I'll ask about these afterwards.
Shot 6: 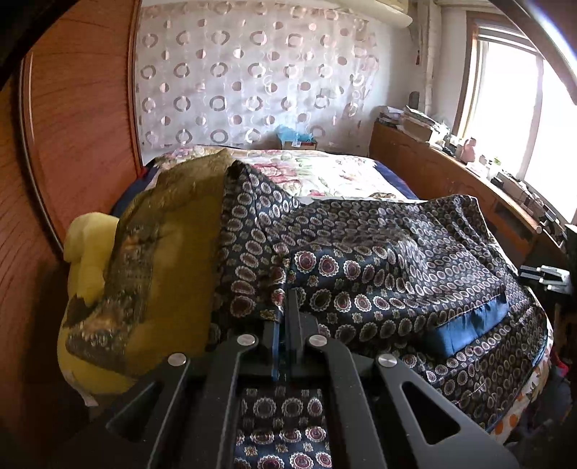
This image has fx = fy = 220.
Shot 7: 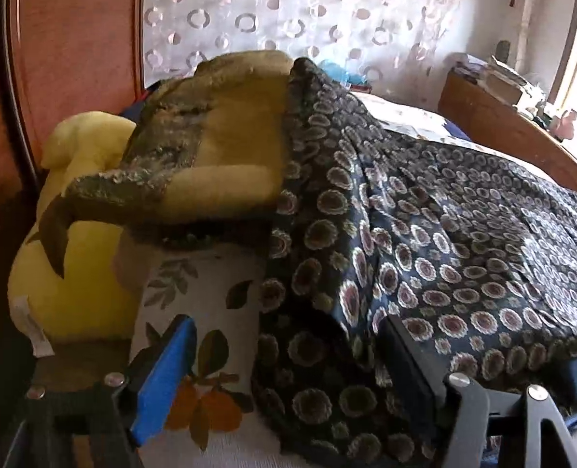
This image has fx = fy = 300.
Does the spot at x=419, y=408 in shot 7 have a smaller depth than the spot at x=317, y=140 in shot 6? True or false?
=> True
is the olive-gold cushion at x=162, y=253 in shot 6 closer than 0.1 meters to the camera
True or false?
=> False
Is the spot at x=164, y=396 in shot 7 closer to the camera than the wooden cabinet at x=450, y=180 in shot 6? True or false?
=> True
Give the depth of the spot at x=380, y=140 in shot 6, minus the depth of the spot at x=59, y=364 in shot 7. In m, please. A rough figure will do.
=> 1.7 meters
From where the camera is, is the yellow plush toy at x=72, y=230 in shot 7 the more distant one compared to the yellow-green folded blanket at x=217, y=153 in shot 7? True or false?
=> True
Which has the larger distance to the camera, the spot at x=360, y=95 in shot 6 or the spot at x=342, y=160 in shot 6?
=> The spot at x=360, y=95 in shot 6
